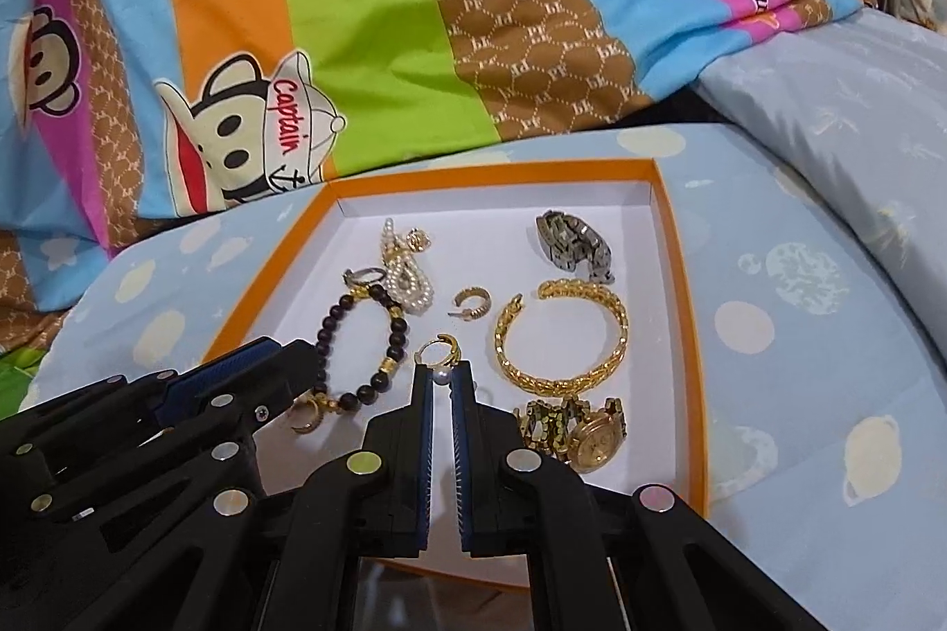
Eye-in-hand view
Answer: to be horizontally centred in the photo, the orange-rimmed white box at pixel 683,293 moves left.
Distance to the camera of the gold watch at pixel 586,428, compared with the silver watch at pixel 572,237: closer.
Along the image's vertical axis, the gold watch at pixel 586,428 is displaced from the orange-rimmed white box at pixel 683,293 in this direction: down.
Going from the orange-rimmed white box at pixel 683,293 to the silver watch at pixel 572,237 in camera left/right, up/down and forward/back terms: 1.1 inches left, 1.0 inches up and 2.4 inches forward.
